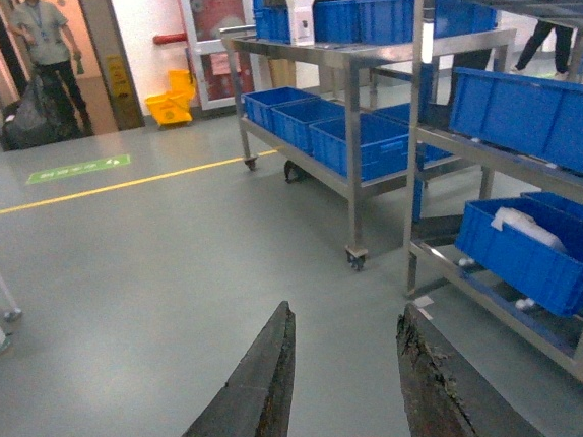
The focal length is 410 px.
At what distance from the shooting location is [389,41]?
159.1 centimetres

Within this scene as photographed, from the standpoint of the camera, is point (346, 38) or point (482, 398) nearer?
point (482, 398)

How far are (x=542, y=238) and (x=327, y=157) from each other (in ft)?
3.11

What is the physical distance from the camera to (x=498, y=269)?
122.2 centimetres

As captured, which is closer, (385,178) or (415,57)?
(415,57)

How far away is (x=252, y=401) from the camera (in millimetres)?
68

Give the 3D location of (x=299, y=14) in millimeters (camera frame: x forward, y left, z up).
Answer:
(1839, -35, 916)

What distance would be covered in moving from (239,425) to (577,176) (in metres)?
1.04

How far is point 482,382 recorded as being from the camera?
73 mm

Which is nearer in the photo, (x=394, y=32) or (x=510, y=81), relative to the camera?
(x=510, y=81)

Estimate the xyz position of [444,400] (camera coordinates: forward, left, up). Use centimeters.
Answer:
(8.9, -3.4, -4.1)

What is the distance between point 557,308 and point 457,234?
1.598ft

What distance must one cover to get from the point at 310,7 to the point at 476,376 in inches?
79.50

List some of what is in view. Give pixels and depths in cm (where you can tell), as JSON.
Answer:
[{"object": "shelf", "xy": [416, 125], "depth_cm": 125.3}, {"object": "person", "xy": [43, 43]}]

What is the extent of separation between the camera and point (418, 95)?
119.7 centimetres

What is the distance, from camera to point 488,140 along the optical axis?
1.08m

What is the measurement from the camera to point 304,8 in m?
1.84

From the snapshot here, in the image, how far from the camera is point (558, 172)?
2.928 ft
